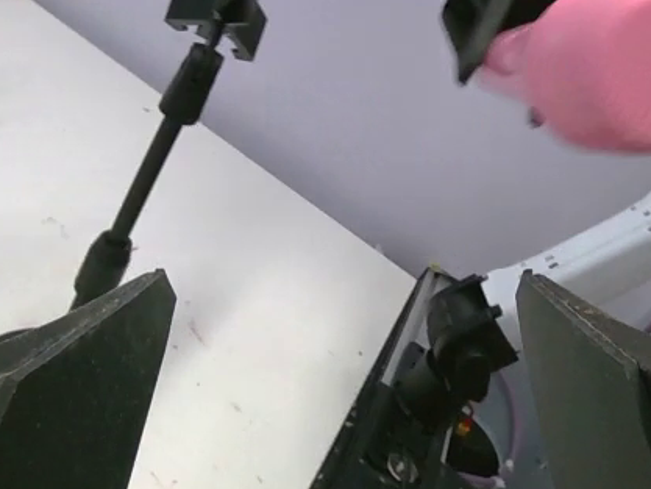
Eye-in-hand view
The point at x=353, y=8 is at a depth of 80.1cm.
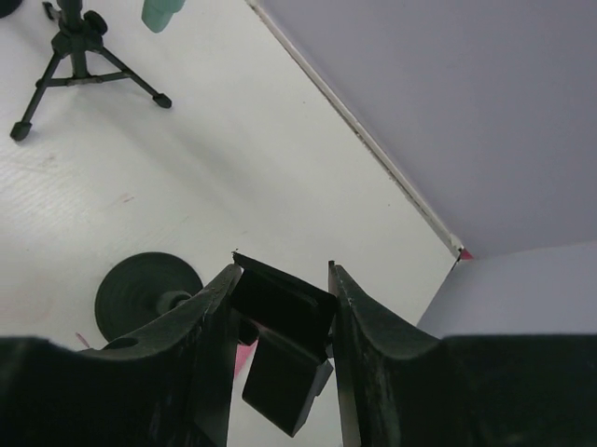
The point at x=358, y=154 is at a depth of 56.3cm.
